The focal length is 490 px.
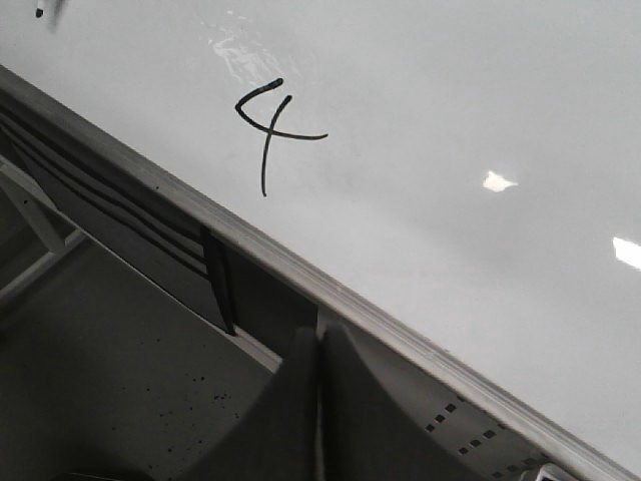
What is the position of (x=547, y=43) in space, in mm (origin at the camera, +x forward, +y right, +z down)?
(262, 118, -98)

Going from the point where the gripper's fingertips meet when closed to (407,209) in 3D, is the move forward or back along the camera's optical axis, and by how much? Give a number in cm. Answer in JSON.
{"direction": "forward", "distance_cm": 19.3}

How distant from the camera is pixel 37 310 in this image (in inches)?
47.97

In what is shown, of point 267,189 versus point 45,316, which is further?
point 45,316

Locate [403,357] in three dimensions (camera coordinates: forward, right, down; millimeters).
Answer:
(325, 52, 84)

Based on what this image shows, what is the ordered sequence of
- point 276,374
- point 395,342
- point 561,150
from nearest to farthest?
point 276,374 < point 561,150 < point 395,342

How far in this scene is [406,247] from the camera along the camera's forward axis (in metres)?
0.315

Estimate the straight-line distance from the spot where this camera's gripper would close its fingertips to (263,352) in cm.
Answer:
61.3

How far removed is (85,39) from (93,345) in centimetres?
97.0

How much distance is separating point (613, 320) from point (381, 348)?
0.143m

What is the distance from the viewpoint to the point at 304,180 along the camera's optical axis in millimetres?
336

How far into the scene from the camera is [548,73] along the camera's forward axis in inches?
10.39

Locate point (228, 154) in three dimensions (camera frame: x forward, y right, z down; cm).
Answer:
(35.7, -7.0, -5.5)

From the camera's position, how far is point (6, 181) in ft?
3.155

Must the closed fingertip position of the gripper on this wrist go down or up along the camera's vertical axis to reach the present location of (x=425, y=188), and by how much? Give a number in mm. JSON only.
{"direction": "up", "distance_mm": 57}

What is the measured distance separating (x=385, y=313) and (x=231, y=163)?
15.3 centimetres

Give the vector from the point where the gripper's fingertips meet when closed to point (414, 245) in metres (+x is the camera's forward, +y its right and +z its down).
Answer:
(0.195, 0.057, -0.022)

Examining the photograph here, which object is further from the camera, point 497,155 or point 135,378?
point 135,378

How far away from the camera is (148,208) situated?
21.17 inches

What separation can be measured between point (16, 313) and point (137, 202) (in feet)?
2.931

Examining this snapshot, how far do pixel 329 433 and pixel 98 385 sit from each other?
47.37 inches

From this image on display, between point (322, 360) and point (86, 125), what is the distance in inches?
15.03

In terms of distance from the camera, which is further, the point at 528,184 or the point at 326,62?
the point at 326,62

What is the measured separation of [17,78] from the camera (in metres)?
0.425

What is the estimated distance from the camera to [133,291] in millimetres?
1257

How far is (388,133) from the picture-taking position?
1.006 feet

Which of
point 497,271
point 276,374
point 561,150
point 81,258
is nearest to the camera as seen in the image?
point 276,374
